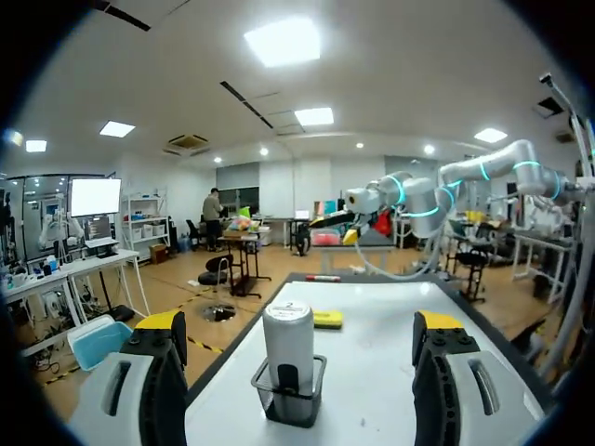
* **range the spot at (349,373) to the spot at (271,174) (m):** 5.2
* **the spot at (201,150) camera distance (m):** 4.0
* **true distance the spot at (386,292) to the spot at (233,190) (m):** 5.4
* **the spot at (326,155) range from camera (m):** 4.8
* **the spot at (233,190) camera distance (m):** 5.3
